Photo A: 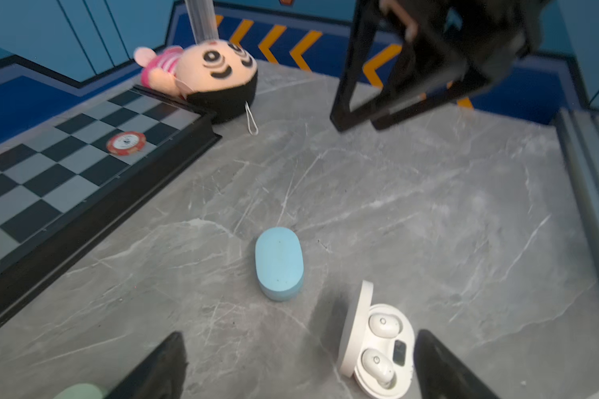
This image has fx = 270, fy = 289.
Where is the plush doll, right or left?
left
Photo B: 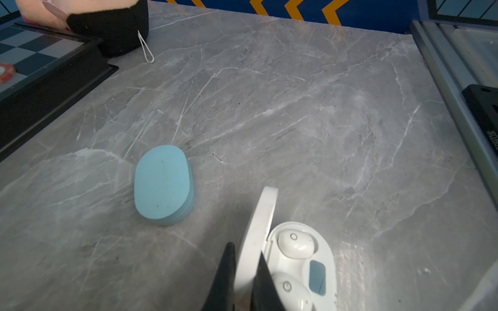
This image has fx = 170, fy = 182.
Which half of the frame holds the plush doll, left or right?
left
